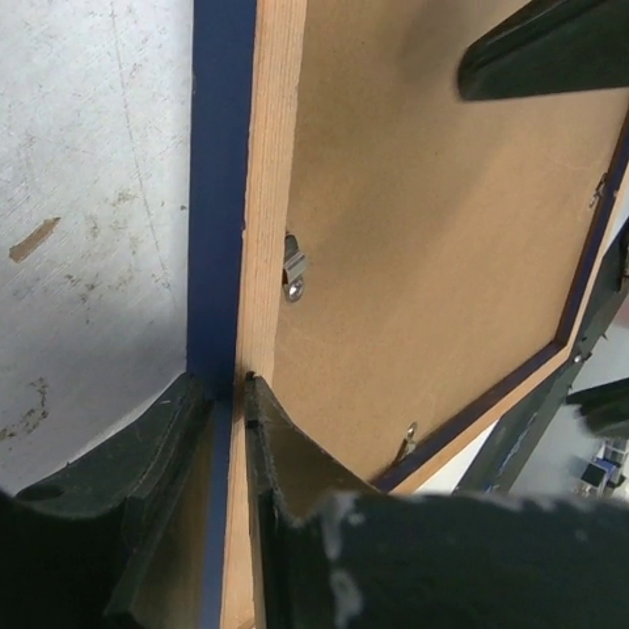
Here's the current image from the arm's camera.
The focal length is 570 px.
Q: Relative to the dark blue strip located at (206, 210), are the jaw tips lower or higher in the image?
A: lower
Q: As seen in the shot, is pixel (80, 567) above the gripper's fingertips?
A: no
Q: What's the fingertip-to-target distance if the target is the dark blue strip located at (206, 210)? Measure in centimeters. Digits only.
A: 4.6
